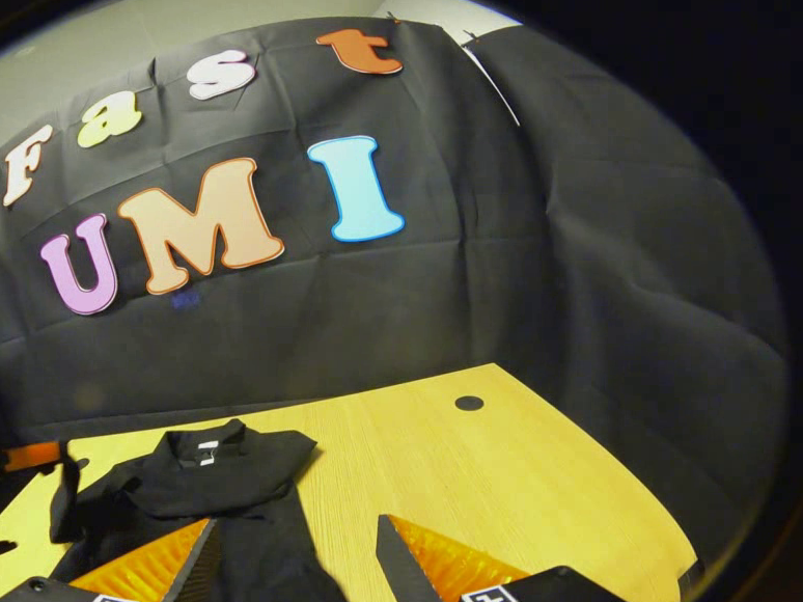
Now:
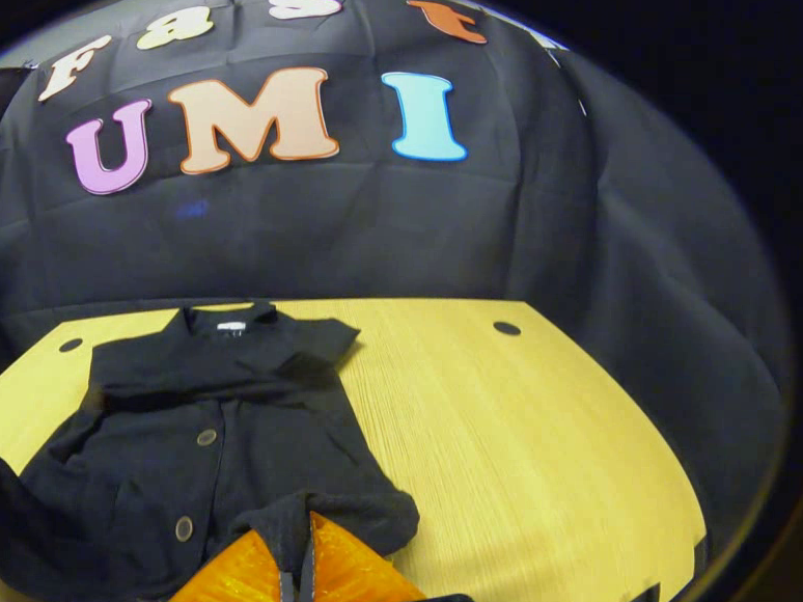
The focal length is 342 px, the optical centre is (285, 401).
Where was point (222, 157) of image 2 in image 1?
[181, 274]
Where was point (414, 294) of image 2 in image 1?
[384, 378]
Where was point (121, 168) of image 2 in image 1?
[96, 289]
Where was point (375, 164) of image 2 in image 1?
[319, 256]
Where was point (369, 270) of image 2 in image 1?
[336, 364]
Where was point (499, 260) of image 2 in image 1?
[458, 327]
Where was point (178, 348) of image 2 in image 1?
[163, 474]
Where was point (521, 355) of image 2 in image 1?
[483, 431]
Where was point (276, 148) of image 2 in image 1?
[226, 258]
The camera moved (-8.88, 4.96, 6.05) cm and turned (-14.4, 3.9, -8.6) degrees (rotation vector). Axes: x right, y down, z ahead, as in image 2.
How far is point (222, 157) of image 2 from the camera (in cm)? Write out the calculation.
Same point in image 1: (181, 274)
Lens distortion: too large to triangulate
Depth ~ 54.8 cm
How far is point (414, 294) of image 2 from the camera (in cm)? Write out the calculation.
Same point in image 1: (384, 378)
Lens distortion: too large to triangulate
Depth ~ 69.3 cm
